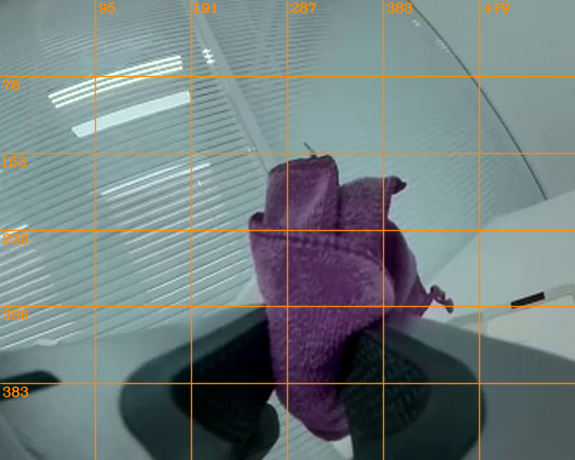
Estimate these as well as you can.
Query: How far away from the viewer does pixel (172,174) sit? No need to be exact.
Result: about 58 cm
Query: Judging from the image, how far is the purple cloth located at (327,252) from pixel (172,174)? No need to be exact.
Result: about 58 cm
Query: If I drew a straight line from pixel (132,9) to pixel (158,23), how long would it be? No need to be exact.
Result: about 14 cm
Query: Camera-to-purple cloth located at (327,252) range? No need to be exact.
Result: about 10 cm
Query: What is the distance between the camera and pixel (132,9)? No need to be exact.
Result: about 63 cm
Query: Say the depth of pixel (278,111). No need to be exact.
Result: about 68 cm
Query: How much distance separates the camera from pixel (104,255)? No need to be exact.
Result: about 52 cm
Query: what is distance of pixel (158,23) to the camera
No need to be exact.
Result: about 64 cm
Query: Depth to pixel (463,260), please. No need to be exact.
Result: about 64 cm
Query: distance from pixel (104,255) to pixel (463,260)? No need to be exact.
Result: about 87 cm
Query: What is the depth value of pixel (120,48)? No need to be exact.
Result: about 60 cm
